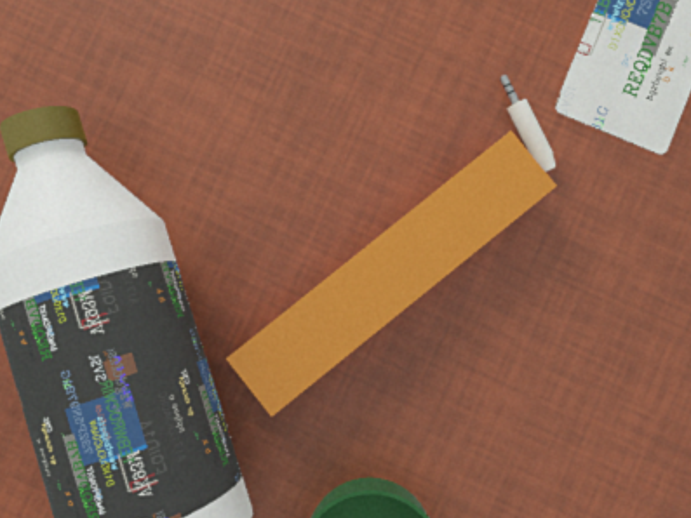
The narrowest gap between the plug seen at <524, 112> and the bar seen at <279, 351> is 4 mm.
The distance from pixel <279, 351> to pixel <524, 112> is 148 mm.
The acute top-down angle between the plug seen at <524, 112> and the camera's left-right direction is 65°.
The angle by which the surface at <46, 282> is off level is 3°.
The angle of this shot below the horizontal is 89°.
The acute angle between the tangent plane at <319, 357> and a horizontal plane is 0°.
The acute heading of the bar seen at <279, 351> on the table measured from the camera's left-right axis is 39°.
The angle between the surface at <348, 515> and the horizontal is 0°.
